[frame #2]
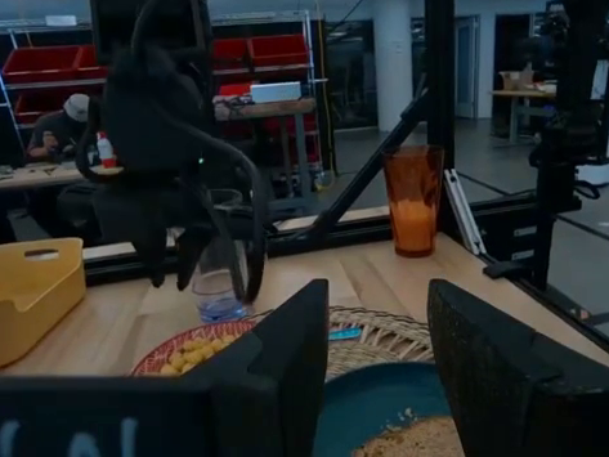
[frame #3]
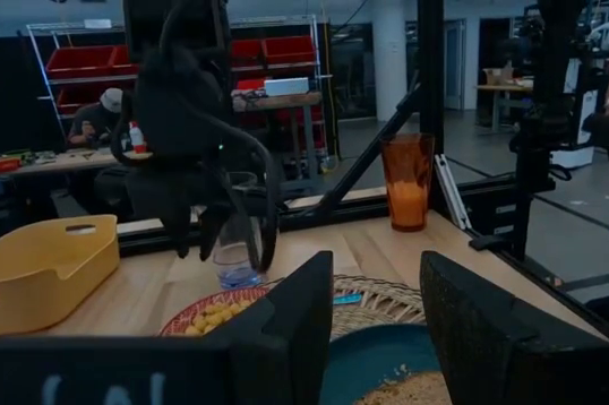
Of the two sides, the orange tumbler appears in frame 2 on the right.
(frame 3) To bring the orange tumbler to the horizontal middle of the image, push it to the left.
